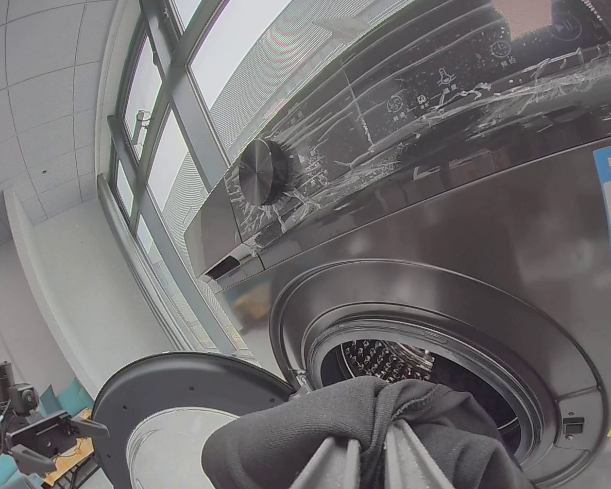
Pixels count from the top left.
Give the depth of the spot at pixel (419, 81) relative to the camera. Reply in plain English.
The photo places the spot at pixel (419, 81) at a depth of 12.5 cm.

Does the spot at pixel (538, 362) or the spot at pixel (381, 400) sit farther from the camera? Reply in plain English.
Comparing the spot at pixel (381, 400) and the spot at pixel (538, 362), the more distant object is the spot at pixel (538, 362).

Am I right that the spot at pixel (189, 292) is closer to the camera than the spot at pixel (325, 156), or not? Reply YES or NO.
NO

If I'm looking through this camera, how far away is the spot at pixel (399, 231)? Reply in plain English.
The spot at pixel (399, 231) has a depth from the camera of 17.1 cm.

